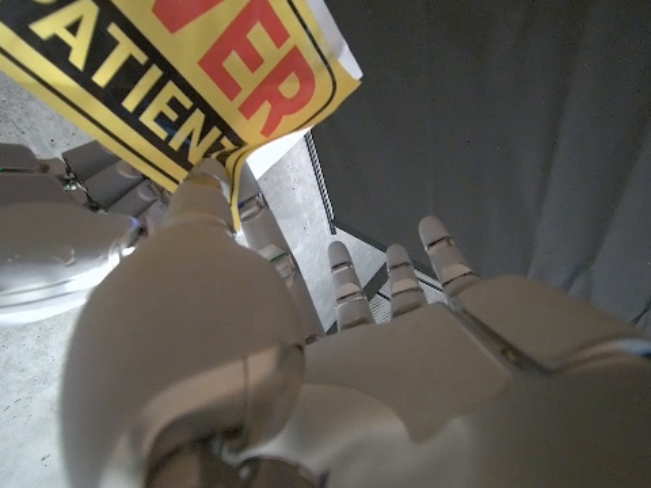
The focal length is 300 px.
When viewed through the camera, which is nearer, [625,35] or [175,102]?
[175,102]

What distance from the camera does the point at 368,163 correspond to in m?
0.770

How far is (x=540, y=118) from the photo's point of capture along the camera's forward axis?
453mm

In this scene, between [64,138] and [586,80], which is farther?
[64,138]

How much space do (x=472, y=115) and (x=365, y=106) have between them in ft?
0.766

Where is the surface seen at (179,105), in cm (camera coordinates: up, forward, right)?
(4.9, 11.4, -5.6)

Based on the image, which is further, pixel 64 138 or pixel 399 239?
pixel 399 239

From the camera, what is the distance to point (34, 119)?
509 millimetres

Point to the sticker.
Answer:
[162, 75]

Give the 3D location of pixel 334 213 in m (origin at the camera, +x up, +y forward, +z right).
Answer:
(0.095, 1.035, 0.028)

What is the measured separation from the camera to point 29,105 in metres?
0.498

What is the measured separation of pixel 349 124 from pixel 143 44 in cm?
68.2

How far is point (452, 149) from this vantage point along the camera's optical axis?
0.579 m

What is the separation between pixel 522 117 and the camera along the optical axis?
0.468m

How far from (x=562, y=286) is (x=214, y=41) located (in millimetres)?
678

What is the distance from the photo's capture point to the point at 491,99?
0.484 m

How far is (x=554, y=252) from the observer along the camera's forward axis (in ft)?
1.800

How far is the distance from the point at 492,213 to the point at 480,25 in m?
0.294
